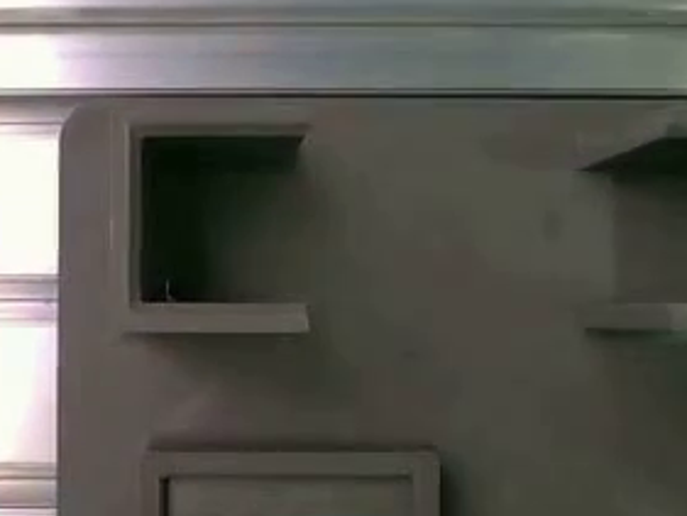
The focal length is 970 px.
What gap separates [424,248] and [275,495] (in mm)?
59

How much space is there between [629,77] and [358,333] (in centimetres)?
8.2

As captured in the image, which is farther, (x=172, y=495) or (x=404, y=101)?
(x=404, y=101)

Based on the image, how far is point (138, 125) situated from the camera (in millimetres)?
163

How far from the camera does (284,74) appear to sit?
210mm

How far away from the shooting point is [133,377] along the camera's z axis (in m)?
0.20

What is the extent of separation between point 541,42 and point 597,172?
31 millimetres

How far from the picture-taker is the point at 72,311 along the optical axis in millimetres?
197

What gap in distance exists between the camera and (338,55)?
0.21 m

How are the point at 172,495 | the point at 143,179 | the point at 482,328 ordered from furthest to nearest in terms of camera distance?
1. the point at 482,328
2. the point at 172,495
3. the point at 143,179

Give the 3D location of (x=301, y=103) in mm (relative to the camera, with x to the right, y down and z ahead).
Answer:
(-9, -32, 205)

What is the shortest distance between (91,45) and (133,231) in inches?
2.53

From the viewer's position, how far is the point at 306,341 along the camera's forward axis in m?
0.20

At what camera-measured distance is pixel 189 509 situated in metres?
0.19

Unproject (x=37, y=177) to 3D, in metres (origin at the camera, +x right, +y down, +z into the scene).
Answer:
(-0.066, -0.017, 0.202)

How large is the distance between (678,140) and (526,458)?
0.231 feet

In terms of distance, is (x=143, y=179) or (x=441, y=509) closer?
(x=143, y=179)

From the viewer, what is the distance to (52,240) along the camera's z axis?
0.20 m

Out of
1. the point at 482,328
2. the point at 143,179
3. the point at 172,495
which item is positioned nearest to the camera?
the point at 143,179

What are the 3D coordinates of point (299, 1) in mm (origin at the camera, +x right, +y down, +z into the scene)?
(-10, -56, 213)

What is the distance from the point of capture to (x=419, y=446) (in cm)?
20.4

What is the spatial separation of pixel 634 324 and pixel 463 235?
3.9cm
